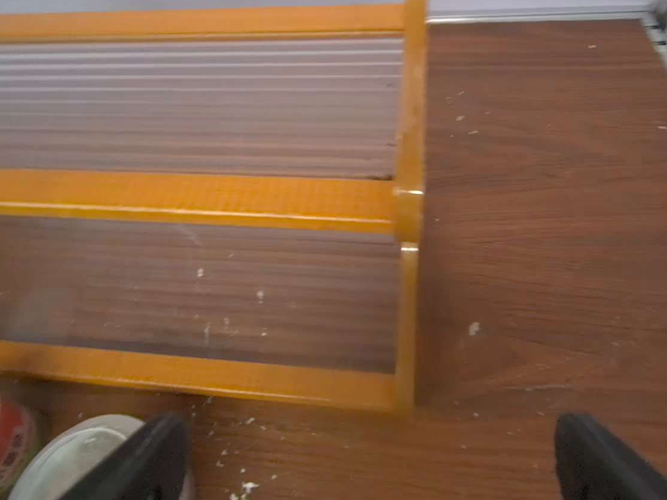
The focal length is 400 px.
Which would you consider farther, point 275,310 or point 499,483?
point 275,310

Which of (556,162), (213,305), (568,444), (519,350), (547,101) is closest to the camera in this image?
(568,444)

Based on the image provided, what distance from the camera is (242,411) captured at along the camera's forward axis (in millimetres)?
296

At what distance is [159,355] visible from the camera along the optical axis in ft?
1.040

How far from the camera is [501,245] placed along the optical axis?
340 millimetres

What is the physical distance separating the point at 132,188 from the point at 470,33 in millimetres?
465

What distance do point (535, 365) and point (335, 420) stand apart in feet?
0.481

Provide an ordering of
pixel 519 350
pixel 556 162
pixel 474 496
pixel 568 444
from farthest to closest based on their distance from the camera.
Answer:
1. pixel 556 162
2. pixel 519 350
3. pixel 474 496
4. pixel 568 444

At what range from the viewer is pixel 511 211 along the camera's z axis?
0.356 meters

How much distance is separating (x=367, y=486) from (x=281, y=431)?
0.064 metres

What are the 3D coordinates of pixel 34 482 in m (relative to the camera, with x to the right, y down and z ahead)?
(-0.157, 0.113, 0.230)

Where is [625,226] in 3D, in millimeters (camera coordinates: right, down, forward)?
(251, -20, 338)

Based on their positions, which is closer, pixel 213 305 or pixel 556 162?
pixel 213 305

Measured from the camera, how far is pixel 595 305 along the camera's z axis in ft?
1.016

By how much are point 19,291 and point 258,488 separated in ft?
0.861

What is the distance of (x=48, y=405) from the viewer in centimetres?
31.1

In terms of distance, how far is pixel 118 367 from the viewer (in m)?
0.315

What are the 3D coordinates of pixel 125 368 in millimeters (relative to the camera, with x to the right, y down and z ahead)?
(-155, 81, 315)

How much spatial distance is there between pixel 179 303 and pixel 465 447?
0.769 feet

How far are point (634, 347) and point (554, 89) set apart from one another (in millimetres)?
266

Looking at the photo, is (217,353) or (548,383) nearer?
(548,383)

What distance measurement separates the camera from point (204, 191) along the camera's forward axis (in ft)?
0.579

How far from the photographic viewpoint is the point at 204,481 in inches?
10.99
